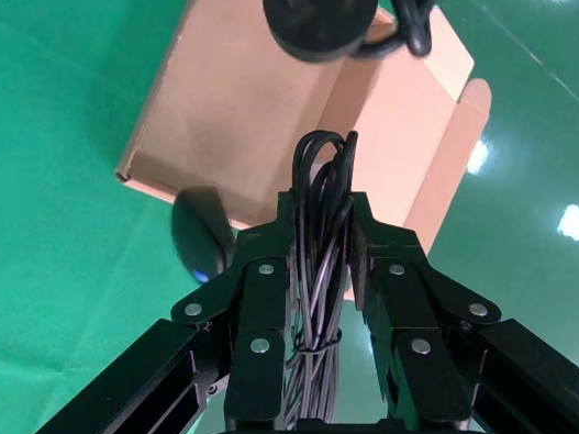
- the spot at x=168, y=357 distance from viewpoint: 0.088m
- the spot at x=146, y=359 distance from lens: 0.088m
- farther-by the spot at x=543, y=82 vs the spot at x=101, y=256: 0.218m
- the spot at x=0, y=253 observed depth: 0.400m
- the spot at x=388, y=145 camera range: 0.520m
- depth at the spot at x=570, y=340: 0.844m
